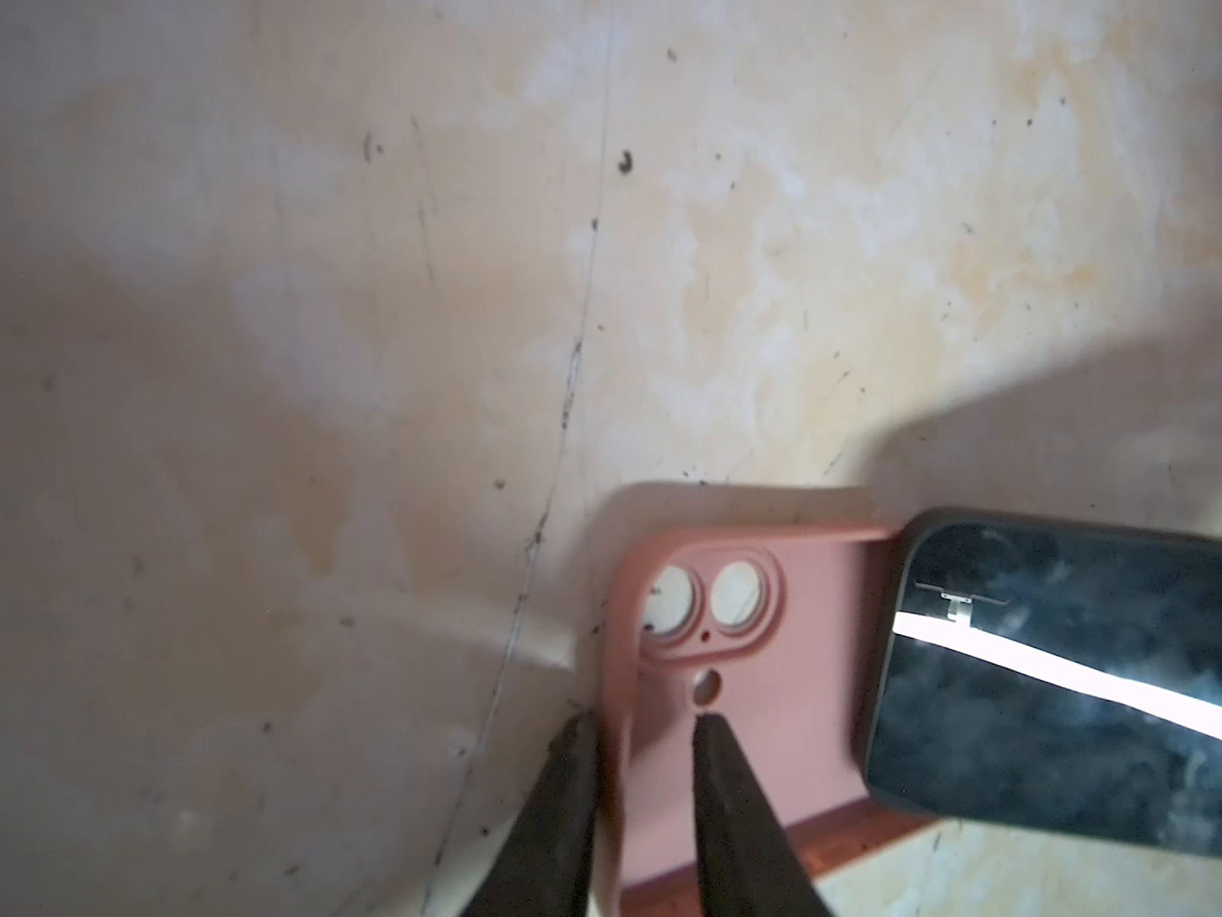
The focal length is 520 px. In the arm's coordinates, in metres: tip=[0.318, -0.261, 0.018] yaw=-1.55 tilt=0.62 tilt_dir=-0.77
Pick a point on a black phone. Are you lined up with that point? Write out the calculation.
Black phone: pixel (1091, 690)
Where the gripper would land, going straight down: (635, 744)
Error right in the image ≈ 0.097 m
Error up in the image ≈ 0.000 m
Image right, in the arm's axes = (cos(yaw), sin(yaw)) = (cos(-1.55), sin(-1.55)) = (0.021, -1.000)
Image up, in the arm's axes = (-sin(yaw), cos(yaw)) = (1.000, 0.021)
Move = error right × image right + error up × image up = 0.097 × (0.021, -1.000) + 0.000 × (1.000, 0.021) = (0.002, -0.097) m
New position = tip + move = (0.318, -0.261) + (0.002, -0.097) = (0.320, -0.358) m
Distance to move = √(0.002² + (-0.097)²) = 0.097 m
Lined up (within 0.02 m)? 0.097 ≥ 0.02, so no
